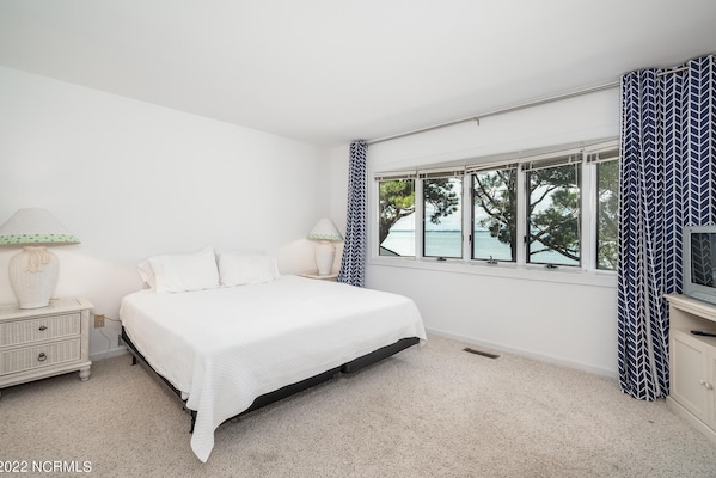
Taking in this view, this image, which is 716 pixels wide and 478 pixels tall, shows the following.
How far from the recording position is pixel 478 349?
133 inches

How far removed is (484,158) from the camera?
3.51 metres

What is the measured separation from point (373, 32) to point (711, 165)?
2.41 metres

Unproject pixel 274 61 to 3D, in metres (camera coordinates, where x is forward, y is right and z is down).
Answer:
(2.45, -0.61, -1.29)

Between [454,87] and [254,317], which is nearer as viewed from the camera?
[254,317]

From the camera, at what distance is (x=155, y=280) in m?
3.10

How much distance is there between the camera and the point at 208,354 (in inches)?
70.0

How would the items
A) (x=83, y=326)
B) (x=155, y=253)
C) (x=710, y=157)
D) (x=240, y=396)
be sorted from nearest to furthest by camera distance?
1. (x=240, y=396)
2. (x=710, y=157)
3. (x=83, y=326)
4. (x=155, y=253)

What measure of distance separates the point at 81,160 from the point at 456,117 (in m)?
3.54

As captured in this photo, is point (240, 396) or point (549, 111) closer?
point (240, 396)

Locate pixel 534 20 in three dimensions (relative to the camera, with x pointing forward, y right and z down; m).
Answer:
(1.92, 1.03, -1.27)

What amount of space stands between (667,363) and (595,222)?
3.88 feet

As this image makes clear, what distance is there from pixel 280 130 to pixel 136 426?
10.7 ft

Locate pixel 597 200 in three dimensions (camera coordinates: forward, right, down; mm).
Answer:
(2932, 2116, -345)

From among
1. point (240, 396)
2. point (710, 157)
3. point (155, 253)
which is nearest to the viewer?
point (240, 396)

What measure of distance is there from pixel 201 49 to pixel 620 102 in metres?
3.12

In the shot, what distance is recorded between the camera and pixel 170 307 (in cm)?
256

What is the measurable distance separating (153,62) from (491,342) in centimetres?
381

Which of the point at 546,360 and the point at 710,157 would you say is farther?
the point at 546,360

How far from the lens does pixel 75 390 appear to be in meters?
2.52

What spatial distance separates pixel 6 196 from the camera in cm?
268

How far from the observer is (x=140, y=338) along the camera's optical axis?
2507mm

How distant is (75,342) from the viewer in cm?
261
